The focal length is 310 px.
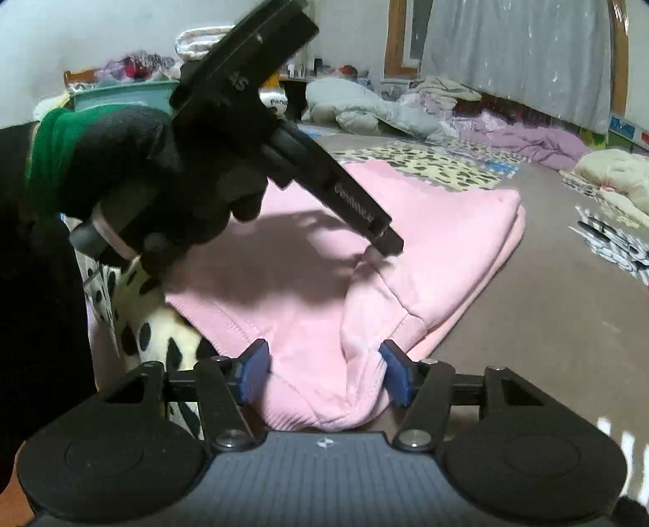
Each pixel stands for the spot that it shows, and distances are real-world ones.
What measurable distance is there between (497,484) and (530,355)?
147 millimetres

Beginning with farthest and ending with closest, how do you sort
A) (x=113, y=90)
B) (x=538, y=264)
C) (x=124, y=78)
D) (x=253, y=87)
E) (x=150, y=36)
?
1. (x=150, y=36)
2. (x=124, y=78)
3. (x=113, y=90)
4. (x=538, y=264)
5. (x=253, y=87)

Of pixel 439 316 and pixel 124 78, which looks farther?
pixel 124 78

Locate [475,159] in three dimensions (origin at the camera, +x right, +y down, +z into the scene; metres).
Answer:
(0.416, -0.290, 0.755)

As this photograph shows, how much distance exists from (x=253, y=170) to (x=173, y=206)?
0.05 meters

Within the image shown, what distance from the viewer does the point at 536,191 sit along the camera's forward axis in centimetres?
52.8

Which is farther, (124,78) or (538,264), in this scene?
(124,78)

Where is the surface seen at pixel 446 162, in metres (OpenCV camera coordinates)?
(0.266, -0.224, 0.622)

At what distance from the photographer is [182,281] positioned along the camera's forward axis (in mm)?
182

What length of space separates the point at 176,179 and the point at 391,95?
1.65 metres

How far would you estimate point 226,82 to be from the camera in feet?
0.38

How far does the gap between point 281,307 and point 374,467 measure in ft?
0.45

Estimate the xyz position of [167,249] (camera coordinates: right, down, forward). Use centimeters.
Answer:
(-9.0, -0.9, 16.4)

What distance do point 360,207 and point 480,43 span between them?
1.85m

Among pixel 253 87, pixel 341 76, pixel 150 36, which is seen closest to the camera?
pixel 253 87

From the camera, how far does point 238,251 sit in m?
0.22

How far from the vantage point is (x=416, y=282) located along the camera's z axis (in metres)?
0.18

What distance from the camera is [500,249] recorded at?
0.780ft

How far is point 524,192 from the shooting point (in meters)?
0.50

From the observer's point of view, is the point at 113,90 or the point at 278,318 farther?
the point at 113,90

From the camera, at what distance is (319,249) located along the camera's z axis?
231 millimetres

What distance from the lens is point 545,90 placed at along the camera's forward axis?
1.15 m

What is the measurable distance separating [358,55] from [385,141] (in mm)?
1563
